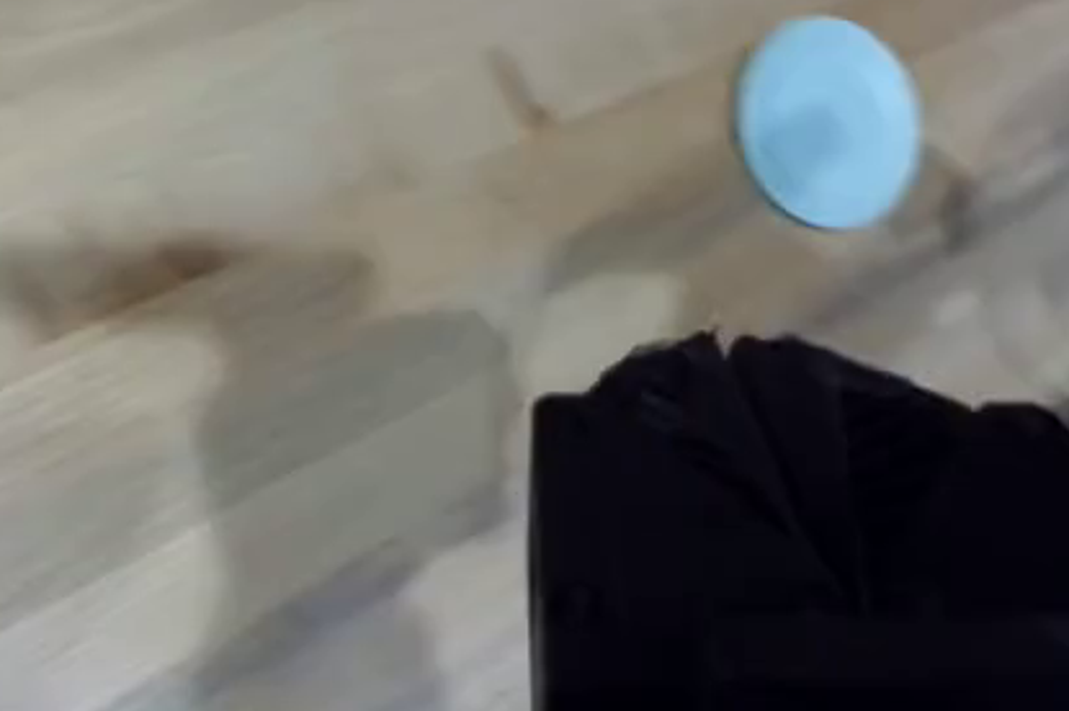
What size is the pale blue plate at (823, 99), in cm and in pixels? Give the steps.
True size ≈ 11.2 cm
Opposite edges: (828, 19), (828, 227)
Apparent size = 227 − 19 = 208 px
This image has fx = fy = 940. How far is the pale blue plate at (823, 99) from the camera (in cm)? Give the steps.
Distance from the camera = focal length × true size / apparent size = 940 × 11.2 / 208 = 50.6 cm
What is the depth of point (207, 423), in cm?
38.4
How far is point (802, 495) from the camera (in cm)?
14.9
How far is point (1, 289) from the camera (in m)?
0.362
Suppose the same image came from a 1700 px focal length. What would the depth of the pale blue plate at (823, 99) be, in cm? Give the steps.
Distance from the camera = focal length × true size / apparent size = 1700 × 11.2 / 208 = 91.5 cm
